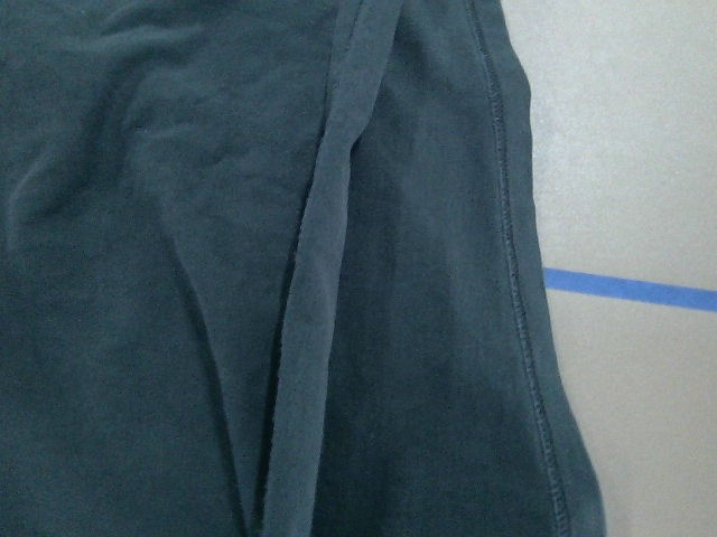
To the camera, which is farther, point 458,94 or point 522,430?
point 458,94

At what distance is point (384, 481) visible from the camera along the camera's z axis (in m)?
0.20

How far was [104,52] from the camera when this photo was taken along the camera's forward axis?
0.26 meters

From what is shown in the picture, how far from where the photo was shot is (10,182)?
24.7cm

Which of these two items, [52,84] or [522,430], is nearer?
[522,430]

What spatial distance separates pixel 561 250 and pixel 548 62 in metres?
0.10

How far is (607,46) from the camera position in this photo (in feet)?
0.89

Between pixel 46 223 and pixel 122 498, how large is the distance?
0.420 feet

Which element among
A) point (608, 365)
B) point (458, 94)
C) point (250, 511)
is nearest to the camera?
point (250, 511)

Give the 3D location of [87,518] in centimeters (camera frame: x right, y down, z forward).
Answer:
(-10.7, 9.9, 20.3)

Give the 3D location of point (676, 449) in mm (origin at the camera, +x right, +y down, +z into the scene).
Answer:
(131, 76, 213)

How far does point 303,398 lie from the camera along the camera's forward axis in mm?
211

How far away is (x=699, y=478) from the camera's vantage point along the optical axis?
0.689 ft

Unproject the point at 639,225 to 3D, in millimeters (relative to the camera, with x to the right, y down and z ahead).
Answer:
(131, -19, 243)

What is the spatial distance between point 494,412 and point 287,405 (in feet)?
0.27

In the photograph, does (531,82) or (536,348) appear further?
(531,82)

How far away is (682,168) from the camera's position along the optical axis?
250 mm

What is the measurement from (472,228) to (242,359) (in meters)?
0.12

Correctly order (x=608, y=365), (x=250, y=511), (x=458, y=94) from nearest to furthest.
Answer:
(x=250, y=511)
(x=608, y=365)
(x=458, y=94)

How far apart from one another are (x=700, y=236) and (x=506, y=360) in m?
0.12

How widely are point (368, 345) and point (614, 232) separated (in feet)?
0.42

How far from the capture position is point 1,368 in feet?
0.73

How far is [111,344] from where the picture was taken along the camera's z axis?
223 millimetres
